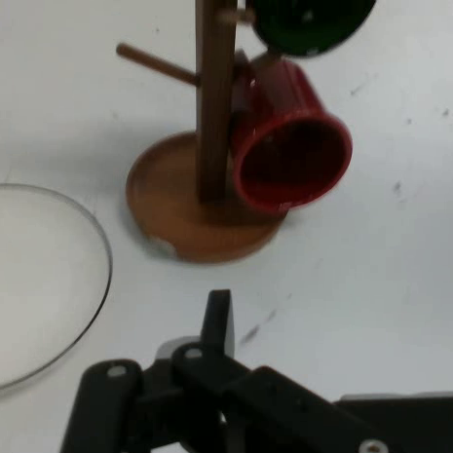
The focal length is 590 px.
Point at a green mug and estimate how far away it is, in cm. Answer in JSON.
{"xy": [310, 23], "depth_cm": 37.3}
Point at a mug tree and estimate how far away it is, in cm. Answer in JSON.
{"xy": [205, 146], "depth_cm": 45.9}
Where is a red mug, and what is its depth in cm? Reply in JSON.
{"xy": [290, 146], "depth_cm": 52.5}
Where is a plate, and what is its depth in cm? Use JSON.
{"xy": [18, 283], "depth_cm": 46.4}
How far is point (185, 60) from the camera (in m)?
0.65
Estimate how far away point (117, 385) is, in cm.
12.5
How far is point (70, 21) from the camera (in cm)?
67.1
